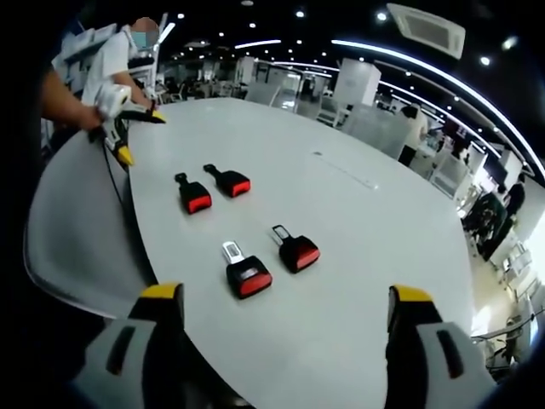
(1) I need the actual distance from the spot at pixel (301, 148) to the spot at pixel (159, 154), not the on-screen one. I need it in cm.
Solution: around 50.1 centimetres
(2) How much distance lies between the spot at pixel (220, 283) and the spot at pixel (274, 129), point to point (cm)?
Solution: around 76.9 centimetres
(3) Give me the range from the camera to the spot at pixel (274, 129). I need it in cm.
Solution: around 81.1 centimetres
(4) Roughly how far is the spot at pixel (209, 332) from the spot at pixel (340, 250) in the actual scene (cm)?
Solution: around 24.4 centimetres
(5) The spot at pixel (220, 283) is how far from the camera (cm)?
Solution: around 21.8 centimetres
